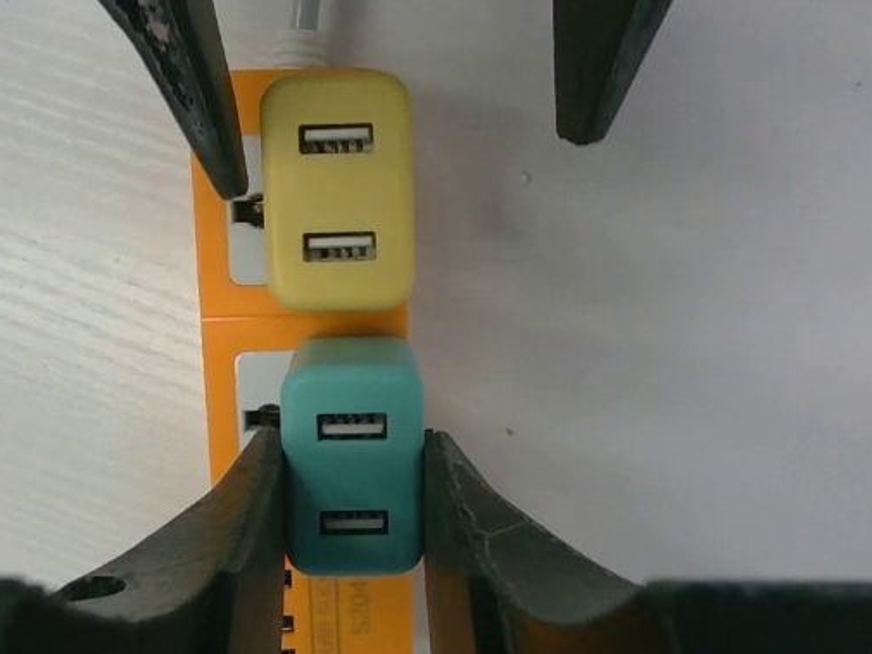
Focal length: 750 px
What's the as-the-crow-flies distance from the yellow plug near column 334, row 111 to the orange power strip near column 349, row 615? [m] Close to 0.120 m.
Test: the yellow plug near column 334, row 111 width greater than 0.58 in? Yep.
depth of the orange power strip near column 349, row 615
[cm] About 18.5 cm.
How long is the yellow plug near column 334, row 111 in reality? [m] I'd put the yellow plug near column 334, row 111 at 0.041 m.
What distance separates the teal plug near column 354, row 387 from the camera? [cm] Depth: 13.0 cm.
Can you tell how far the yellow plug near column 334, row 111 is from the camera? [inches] Its depth is about 5.1 in.
